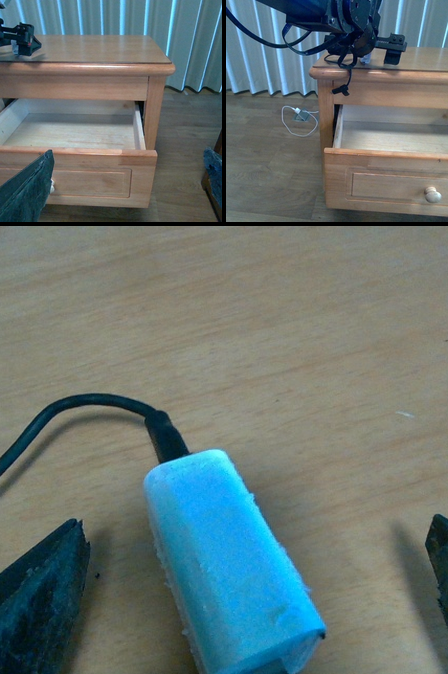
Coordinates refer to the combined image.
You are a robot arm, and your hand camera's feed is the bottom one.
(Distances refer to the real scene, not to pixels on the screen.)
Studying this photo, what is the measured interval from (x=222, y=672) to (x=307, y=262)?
211 millimetres

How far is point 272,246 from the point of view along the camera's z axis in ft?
0.782

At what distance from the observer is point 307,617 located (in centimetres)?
8.1

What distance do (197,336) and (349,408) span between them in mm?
76

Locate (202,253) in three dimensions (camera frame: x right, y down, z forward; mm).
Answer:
(-12, -112, 238)

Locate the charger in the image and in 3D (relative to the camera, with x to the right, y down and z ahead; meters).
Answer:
(232,578), at (0.002, 0.027, 0.087)

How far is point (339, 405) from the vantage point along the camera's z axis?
0.157 meters

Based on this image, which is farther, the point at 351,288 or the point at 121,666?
the point at 351,288

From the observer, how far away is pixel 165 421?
134mm

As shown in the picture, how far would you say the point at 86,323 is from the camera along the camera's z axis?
0.664 ft

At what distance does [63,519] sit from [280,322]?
12.6cm

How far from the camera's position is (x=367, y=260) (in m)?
0.224

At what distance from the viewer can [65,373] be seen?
0.590ft

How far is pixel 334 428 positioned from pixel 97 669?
0.105 metres

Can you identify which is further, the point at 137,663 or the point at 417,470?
the point at 417,470

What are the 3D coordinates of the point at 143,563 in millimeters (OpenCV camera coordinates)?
(-23, 33, 120)

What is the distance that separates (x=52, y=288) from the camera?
0.227 metres

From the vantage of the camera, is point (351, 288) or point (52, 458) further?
point (351, 288)
